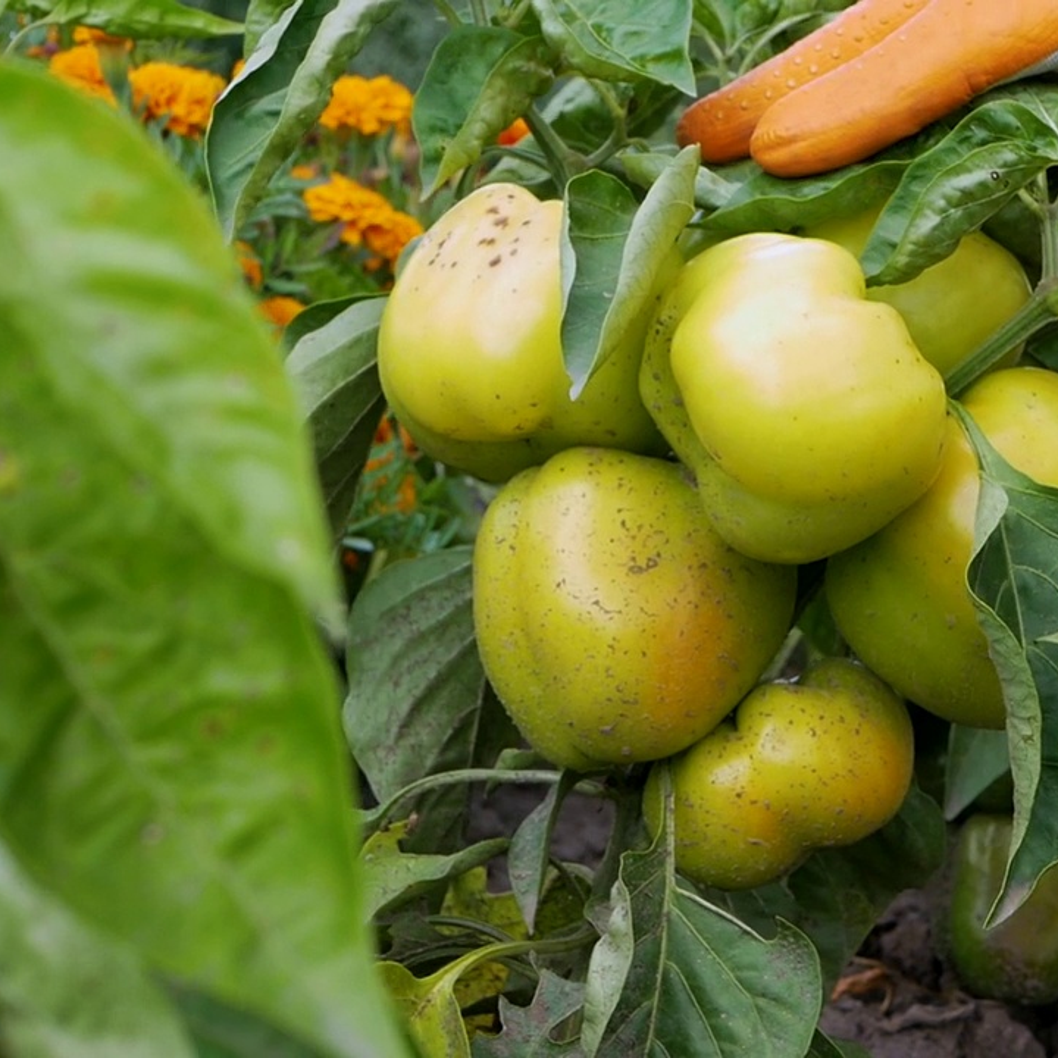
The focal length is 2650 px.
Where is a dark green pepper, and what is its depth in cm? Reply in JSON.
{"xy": [1048, 913], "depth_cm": 89.5}
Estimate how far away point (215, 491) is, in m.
0.46
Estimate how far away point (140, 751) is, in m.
0.47
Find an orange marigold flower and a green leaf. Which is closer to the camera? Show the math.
Orange marigold flower: pixel (362, 215), depth ≈ 103.1 cm
Green leaf: pixel (1045, 664), depth ≈ 68.0 cm
Depths: 68.0 < 103.1
Closer to the camera: green leaf
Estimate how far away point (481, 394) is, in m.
0.69
